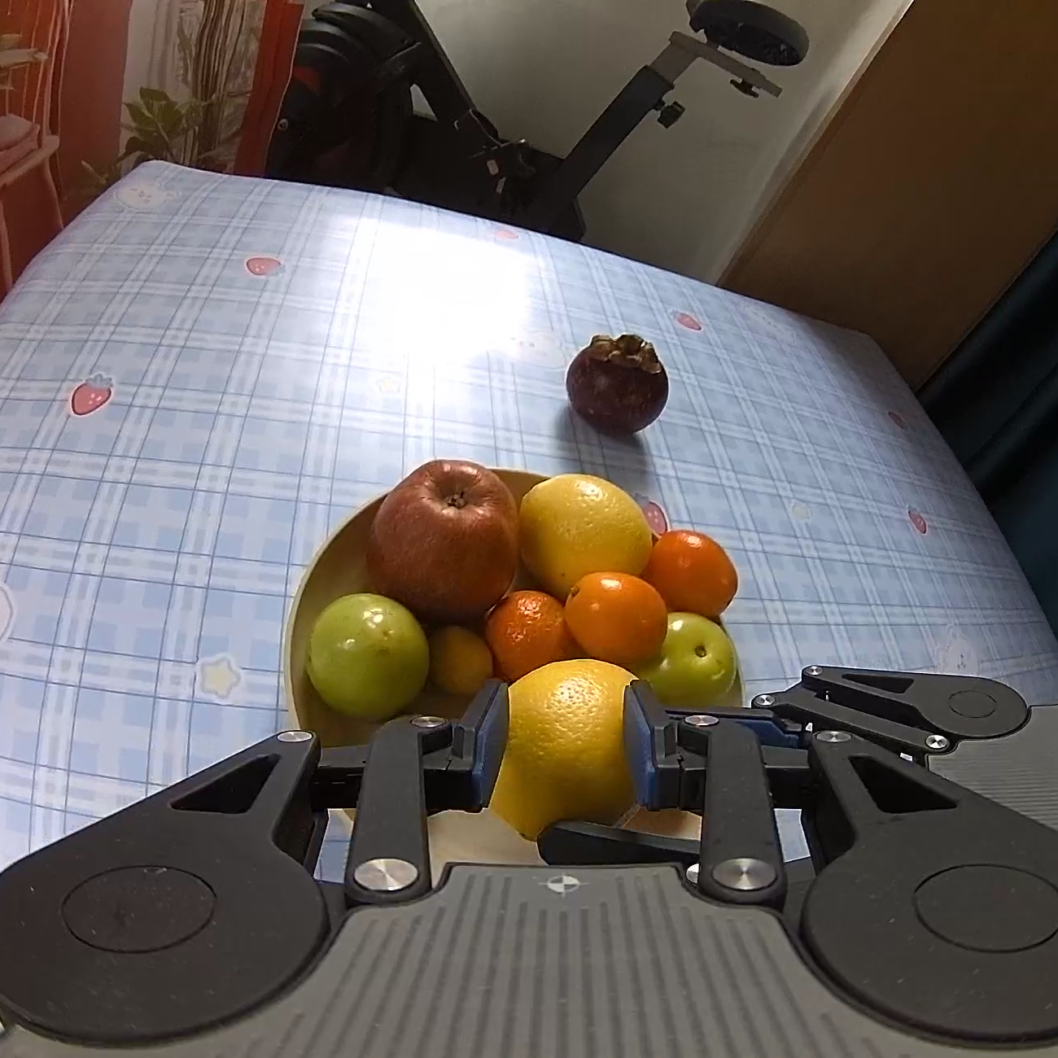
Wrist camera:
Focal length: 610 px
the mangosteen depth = 12.3 inches
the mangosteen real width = 2.2 inches
